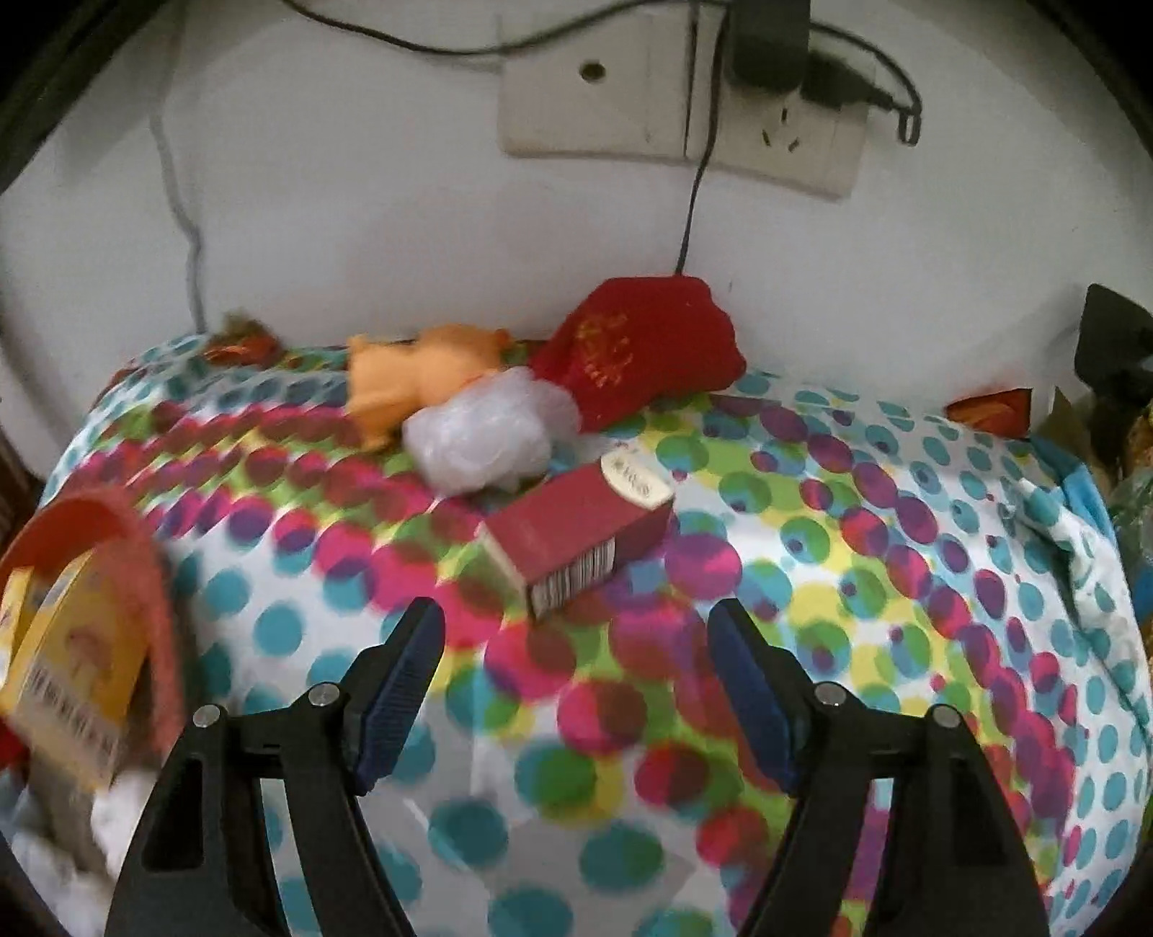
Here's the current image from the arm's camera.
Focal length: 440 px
Quick check: the small red box wider than 89 millimeters?
[A] No [B] Yes
-> A
How far is the dotted cloth from me, looking through this camera?
[A] 89 millimeters [B] 162 millimeters
-> B
Pick the farther one: the red pouch or the white crinkly plastic wad.
[A] the white crinkly plastic wad [B] the red pouch
-> B
Which one is closer to the lens, the small red box or the orange toy, in this image?
[A] the small red box [B] the orange toy
-> A
